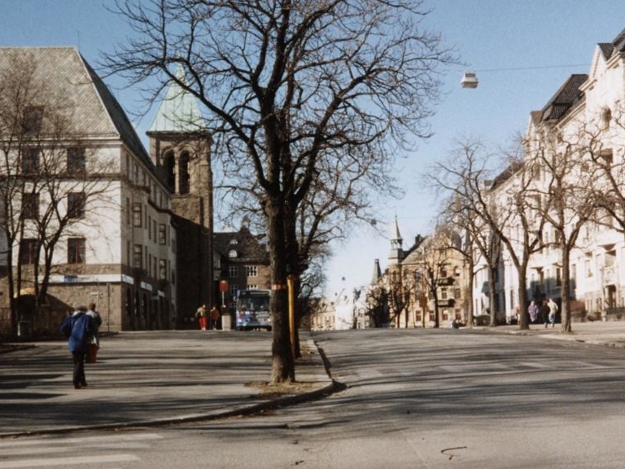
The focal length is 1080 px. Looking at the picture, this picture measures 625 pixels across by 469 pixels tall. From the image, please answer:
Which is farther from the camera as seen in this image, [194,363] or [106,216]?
[106,216]

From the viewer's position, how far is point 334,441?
1243 centimetres

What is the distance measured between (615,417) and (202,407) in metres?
6.62

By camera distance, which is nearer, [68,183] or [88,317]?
[88,317]

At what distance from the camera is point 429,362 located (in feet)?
88.1

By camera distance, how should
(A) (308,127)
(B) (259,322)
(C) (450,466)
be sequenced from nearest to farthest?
(C) (450,466) → (A) (308,127) → (B) (259,322)

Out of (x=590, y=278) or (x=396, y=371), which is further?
(x=590, y=278)

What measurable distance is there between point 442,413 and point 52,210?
3578 centimetres

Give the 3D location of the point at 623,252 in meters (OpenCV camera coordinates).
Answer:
(19.83, 1.17, 68.97)

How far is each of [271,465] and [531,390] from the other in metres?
8.09

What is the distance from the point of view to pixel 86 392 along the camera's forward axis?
20.3 metres

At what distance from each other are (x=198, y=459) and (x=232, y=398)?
288 inches

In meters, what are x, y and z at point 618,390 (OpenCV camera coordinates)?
(4.82, 2.46, 17.07)

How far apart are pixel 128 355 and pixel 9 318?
17.6 m

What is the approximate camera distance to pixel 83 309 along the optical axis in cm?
2184

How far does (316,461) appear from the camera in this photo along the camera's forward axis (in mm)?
10810

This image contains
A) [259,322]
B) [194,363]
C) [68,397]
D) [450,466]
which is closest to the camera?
[450,466]

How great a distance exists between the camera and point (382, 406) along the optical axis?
53.7 ft

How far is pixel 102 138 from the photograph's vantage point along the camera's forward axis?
73.4 meters

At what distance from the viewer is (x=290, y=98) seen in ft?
74.4

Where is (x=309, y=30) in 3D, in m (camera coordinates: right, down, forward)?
(-0.06, -4.09, 21.69)

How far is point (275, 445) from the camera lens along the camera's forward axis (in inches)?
487

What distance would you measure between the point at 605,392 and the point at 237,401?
5931mm
